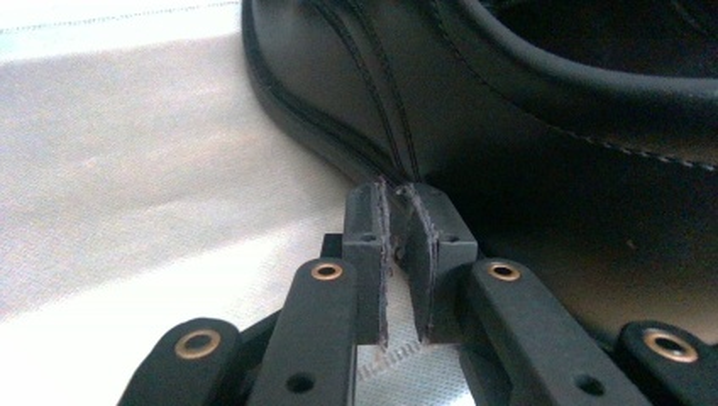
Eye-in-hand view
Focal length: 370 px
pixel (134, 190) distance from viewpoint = 146mm
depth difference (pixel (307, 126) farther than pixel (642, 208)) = 90mm
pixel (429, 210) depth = 88mm
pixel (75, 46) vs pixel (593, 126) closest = pixel (593, 126)
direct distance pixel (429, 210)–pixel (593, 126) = 38mm
